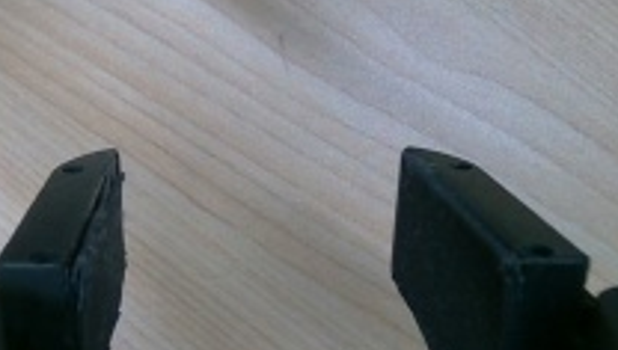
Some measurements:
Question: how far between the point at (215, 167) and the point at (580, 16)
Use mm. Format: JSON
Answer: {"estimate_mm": 109}

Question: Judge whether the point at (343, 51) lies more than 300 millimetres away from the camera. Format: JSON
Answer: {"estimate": false}

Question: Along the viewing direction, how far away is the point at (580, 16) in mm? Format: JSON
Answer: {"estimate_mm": 188}

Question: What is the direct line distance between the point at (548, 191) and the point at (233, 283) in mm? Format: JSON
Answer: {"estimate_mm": 87}

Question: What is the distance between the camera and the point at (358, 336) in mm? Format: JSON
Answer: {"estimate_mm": 168}

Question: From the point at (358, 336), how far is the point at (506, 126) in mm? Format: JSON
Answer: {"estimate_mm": 68}

